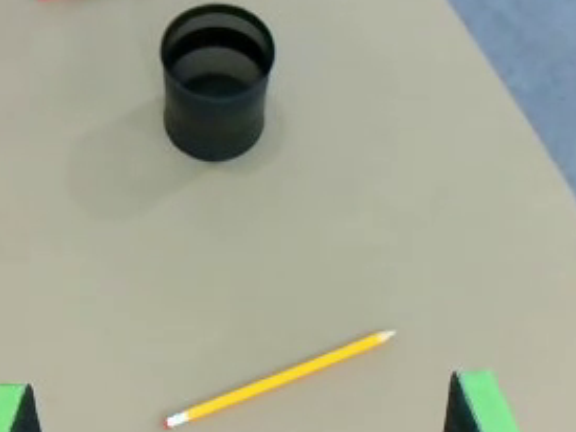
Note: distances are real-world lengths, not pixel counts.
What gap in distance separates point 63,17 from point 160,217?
0.21 meters

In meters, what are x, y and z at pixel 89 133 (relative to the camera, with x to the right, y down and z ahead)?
(-0.161, -0.067, 0.599)

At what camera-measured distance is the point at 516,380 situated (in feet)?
1.84

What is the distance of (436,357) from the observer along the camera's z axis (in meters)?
0.56

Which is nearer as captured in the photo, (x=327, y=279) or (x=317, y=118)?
(x=327, y=279)

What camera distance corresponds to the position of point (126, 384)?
20.80 inches

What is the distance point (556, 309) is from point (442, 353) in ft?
0.34

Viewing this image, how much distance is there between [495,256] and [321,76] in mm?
209

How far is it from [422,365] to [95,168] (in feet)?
0.97

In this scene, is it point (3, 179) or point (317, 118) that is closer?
point (3, 179)

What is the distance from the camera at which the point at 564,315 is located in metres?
0.58

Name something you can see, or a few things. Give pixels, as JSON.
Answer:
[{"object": "pen holder", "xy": [220, 82]}]

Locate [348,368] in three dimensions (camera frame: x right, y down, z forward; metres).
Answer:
(0.045, 0.112, 0.552)

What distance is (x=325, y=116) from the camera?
2.059ft

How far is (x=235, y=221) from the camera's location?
0.58 m

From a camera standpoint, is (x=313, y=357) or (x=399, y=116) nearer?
(x=313, y=357)

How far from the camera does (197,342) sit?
1.791 ft

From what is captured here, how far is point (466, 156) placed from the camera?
628 millimetres
